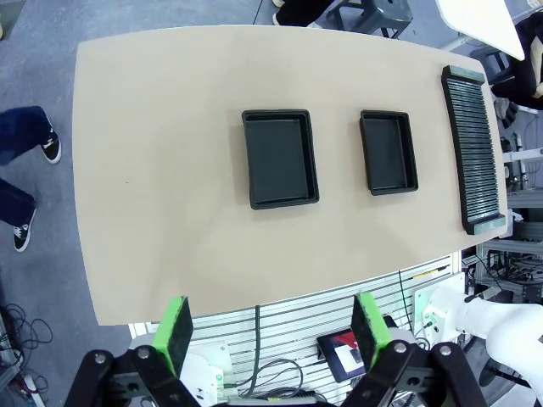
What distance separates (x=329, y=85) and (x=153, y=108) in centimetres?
38.1

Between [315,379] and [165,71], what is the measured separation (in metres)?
0.881

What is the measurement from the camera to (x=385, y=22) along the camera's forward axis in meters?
1.300

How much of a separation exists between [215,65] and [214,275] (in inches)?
16.65

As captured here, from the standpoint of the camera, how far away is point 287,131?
61.2cm

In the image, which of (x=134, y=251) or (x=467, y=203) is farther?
(x=467, y=203)

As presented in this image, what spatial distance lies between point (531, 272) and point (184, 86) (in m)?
2.516

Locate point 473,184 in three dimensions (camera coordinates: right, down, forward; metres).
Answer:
(0.574, -0.064, 0.733)

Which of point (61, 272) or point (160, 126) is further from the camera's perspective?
point (61, 272)

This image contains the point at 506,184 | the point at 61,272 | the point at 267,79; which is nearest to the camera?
the point at 267,79

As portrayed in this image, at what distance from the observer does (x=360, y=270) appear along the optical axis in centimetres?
66.0

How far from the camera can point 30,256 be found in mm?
1201

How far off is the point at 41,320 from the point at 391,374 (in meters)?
1.778

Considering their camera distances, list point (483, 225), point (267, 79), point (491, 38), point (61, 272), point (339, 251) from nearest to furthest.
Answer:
point (267, 79) → point (339, 251) → point (483, 225) → point (491, 38) → point (61, 272)

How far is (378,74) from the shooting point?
0.671 metres

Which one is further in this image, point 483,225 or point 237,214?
point 483,225

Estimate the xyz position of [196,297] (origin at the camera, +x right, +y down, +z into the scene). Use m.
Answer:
(-0.148, 0.177, 0.570)

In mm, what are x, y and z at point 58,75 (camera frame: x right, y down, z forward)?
(-1111, -686, 1210)

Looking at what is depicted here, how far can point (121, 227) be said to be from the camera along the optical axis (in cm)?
53.2

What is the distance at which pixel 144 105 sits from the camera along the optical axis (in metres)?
0.538

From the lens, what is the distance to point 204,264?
57.4cm

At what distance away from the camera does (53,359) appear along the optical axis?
121.5 cm

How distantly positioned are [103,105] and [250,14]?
1.329m
